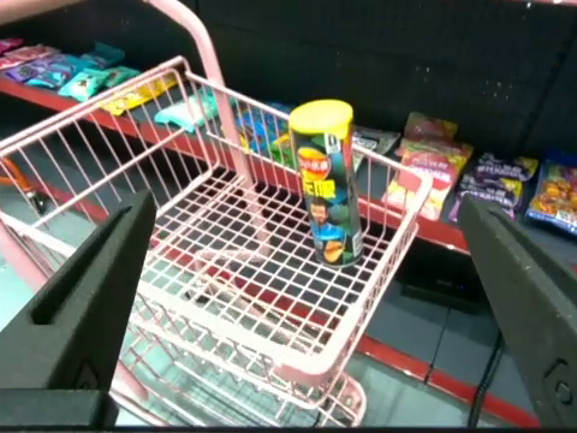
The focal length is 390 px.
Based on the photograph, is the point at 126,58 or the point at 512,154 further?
the point at 126,58

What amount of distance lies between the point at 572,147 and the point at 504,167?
0.147 m

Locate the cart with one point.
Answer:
(76,152)

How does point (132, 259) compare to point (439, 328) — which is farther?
point (439, 328)

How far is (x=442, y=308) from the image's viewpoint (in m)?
1.049

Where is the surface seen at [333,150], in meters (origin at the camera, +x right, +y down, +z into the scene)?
(0.050, -0.071, 0.430)

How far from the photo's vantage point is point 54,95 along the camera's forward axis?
114.8 centimetres

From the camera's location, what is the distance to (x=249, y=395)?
3.279 ft

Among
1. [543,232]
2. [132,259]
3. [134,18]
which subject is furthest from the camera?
[134,18]

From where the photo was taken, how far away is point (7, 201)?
1644 mm

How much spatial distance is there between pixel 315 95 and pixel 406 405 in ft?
2.722

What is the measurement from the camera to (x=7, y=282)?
1367mm

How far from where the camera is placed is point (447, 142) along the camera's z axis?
0.904m

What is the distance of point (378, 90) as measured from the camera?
3.100 feet

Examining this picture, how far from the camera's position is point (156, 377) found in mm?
980

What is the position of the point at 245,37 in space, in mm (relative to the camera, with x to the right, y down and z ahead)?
(-109, -464, 1022)

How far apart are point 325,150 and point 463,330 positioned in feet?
2.626

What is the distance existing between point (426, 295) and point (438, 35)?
2.100ft
